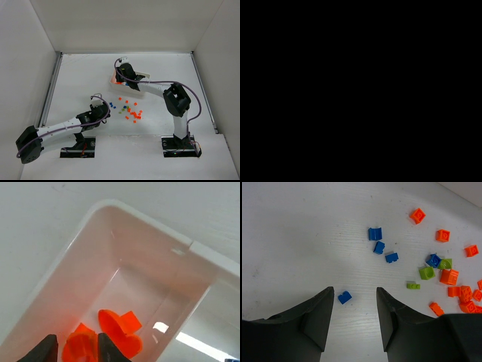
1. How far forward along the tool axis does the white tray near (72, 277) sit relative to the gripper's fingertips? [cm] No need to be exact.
6cm
